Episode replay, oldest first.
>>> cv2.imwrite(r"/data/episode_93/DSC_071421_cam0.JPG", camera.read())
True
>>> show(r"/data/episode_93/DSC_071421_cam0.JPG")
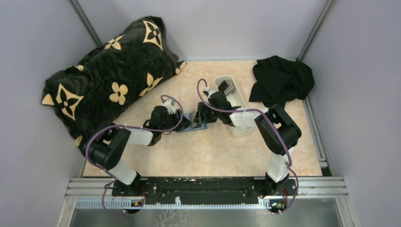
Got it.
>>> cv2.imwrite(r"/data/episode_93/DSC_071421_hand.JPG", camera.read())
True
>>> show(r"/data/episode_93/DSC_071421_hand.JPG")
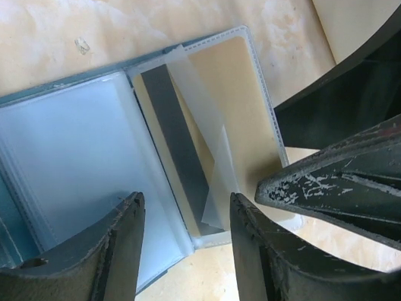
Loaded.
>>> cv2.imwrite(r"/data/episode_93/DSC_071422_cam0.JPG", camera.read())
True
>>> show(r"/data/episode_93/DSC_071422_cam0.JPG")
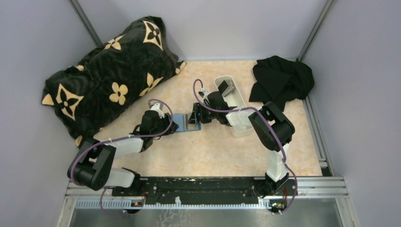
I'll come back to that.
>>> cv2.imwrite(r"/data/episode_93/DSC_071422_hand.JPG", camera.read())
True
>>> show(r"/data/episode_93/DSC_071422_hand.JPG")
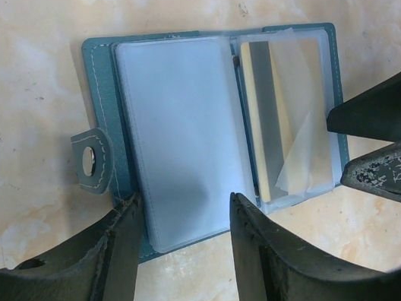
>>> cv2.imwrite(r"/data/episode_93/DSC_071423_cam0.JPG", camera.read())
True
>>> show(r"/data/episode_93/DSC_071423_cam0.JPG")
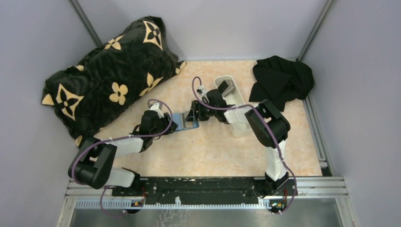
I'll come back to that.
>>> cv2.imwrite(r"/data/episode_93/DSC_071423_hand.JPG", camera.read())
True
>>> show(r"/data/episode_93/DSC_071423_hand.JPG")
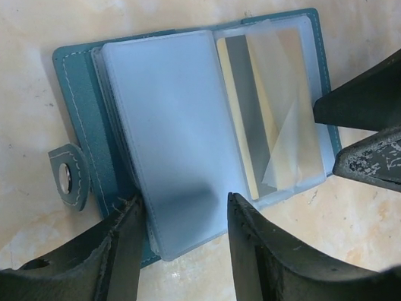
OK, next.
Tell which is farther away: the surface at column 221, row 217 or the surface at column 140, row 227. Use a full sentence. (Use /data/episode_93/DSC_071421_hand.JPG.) From the camera's viewpoint, the farther of the surface at column 221, row 217 and the surface at column 140, row 227 is the surface at column 221, row 217.
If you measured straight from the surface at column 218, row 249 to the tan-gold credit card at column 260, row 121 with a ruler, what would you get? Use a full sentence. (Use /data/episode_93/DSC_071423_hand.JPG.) The tan-gold credit card at column 260, row 121 lies at a distance from the surface at column 218, row 249 of about 7.2 cm.
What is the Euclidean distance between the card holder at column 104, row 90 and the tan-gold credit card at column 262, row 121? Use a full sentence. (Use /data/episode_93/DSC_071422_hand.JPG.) The 3D distance between the card holder at column 104, row 90 and the tan-gold credit card at column 262, row 121 comes to 8.5 cm.
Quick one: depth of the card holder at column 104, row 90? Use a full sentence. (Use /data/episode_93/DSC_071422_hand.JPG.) The card holder at column 104, row 90 appears at a camera distance of 14.3 cm.
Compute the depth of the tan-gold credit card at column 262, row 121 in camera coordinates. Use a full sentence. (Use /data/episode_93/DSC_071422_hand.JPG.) The tan-gold credit card at column 262, row 121 is at a depth of 18.0 cm.
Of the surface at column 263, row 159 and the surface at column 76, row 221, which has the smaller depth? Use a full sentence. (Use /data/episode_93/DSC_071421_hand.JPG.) Of the surface at column 263, row 159 and the surface at column 76, row 221, the shallower in depth is the surface at column 76, row 221.
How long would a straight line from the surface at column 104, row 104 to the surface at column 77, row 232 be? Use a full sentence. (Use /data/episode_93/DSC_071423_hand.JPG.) The actual distance between the surface at column 104, row 104 and the surface at column 77, row 232 is close to 5.8 cm.
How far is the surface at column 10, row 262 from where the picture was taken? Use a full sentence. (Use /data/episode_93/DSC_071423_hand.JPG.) In camera coordinates, the surface at column 10, row 262 has a depth of 12.8 cm.
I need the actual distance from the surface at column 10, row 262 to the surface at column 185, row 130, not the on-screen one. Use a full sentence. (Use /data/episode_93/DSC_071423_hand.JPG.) The vector from the surface at column 10, row 262 to the surface at column 185, row 130 has a length of 9.3 cm.
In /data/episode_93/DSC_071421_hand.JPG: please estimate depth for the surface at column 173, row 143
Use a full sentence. From the lens, the surface at column 173, row 143 is about 16.2 cm away.
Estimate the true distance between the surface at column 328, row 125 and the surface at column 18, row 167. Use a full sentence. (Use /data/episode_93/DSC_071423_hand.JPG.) Going straight from the surface at column 328, row 125 to the surface at column 18, row 167 covers 17.6 cm.
